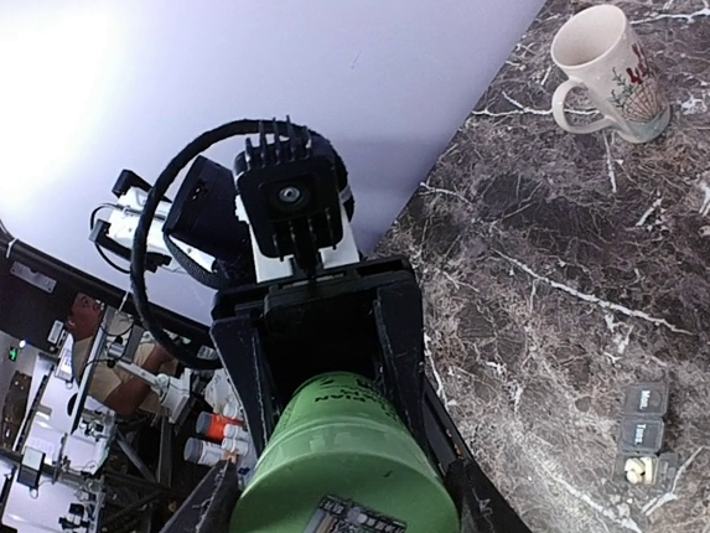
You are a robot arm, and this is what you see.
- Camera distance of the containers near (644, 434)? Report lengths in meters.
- Around 0.266 m
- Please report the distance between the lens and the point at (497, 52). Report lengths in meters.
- Around 0.719 m
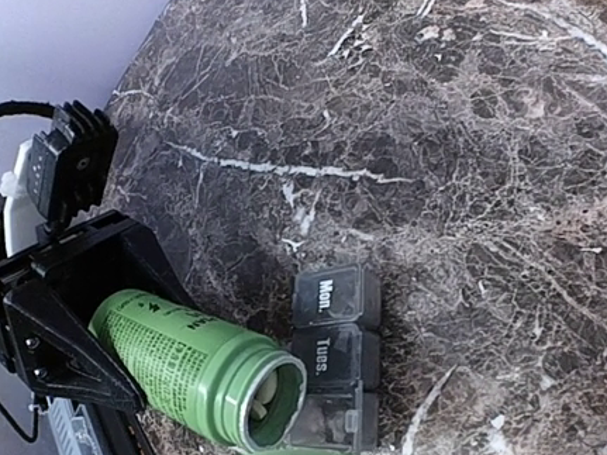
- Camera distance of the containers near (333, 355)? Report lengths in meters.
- Around 0.207 m
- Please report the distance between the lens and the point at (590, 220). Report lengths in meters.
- Around 0.172 m
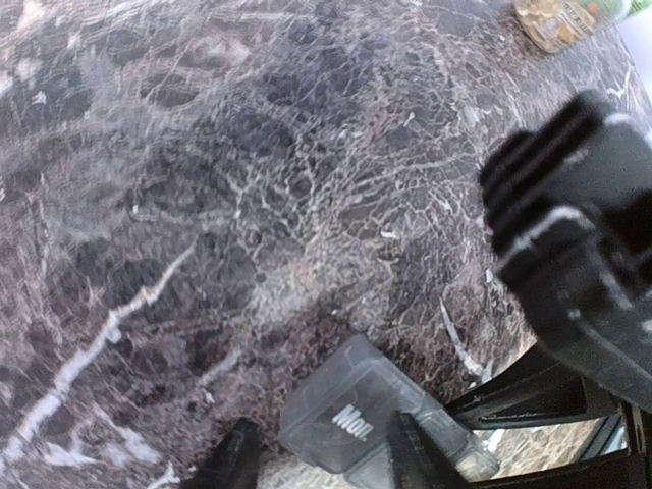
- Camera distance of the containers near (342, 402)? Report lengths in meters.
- Around 0.091 m
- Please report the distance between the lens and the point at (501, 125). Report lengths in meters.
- Around 0.156 m
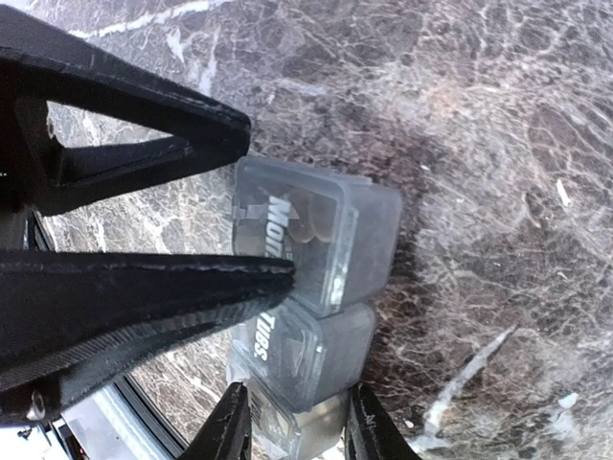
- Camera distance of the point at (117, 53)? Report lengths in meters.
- Around 0.140 m
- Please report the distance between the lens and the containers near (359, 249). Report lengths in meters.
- Around 0.066 m
